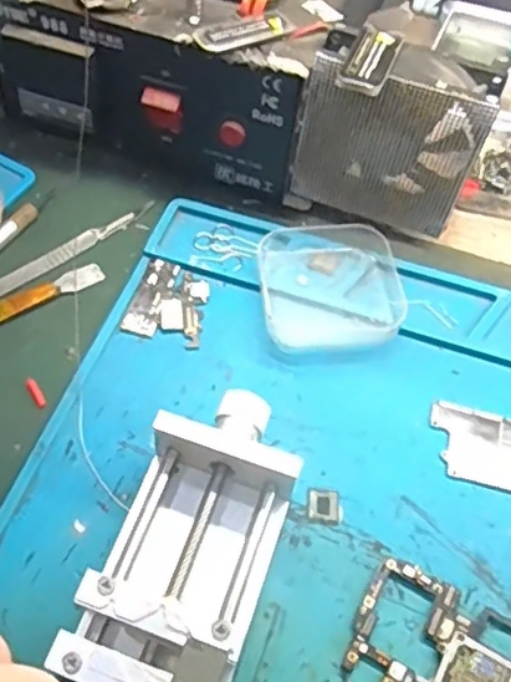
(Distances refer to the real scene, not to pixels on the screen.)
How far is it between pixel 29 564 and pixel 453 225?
26.4 centimetres

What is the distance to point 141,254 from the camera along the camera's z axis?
1.153 ft

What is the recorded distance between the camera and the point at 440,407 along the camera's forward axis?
0.314 meters

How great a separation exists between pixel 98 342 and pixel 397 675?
0.598 ft

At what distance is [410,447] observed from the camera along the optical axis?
30.4 centimetres

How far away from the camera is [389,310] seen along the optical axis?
33.2cm

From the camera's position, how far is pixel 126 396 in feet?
1.015

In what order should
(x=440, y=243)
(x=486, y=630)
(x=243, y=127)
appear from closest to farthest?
(x=486, y=630) < (x=243, y=127) < (x=440, y=243)

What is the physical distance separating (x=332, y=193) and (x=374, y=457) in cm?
13.8

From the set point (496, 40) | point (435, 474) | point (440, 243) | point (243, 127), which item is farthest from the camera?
point (496, 40)

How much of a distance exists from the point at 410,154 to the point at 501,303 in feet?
0.269

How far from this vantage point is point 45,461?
289 millimetres

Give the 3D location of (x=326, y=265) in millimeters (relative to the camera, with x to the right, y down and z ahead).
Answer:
(34, -37, 350)

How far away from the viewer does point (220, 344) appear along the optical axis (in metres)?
0.326

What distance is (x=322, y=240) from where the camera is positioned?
1.164 feet

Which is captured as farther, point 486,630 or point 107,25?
point 107,25

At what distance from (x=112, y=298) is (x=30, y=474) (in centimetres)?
9.4

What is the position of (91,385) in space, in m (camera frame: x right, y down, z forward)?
(-0.073, 0.019, 0.311)

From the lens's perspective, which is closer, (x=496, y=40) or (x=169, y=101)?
(x=169, y=101)

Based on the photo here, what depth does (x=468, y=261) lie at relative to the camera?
368mm

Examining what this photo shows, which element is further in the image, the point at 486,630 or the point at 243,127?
the point at 243,127

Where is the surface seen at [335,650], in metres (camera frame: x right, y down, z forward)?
(0.028, 0.111, 0.257)

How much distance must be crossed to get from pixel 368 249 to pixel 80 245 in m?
0.143
